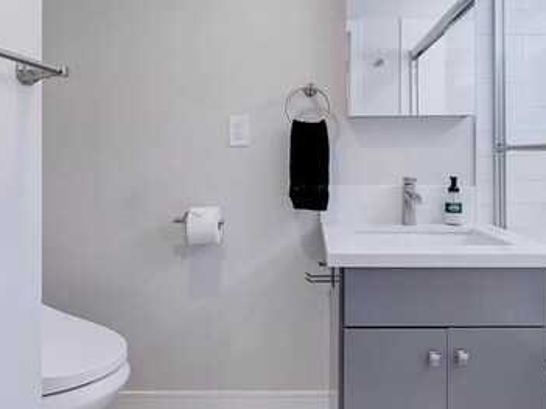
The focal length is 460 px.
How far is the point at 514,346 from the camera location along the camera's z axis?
4.00 ft

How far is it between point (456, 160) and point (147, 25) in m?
1.37

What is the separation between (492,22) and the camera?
172cm

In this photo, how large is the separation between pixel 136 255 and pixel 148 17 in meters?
0.96

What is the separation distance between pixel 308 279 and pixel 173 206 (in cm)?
62

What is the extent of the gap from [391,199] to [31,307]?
1318 mm

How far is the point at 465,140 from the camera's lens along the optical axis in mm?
1782

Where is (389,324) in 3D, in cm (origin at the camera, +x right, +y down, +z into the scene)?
(32, 32, 125)

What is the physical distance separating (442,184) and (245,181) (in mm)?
805

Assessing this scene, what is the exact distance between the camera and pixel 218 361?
1.96 m

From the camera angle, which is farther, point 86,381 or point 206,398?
point 206,398

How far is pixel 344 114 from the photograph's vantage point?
70.9 inches

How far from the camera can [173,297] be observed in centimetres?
195

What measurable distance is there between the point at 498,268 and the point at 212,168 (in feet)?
3.71

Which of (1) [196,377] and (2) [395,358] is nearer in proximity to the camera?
(2) [395,358]

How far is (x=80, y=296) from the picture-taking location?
6.50 ft

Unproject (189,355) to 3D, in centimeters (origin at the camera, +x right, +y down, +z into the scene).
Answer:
(-33, 60, 197)

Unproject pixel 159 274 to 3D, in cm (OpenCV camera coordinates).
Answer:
(-45, 27, 194)

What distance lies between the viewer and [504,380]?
1.23 m

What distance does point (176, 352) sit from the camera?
1968mm
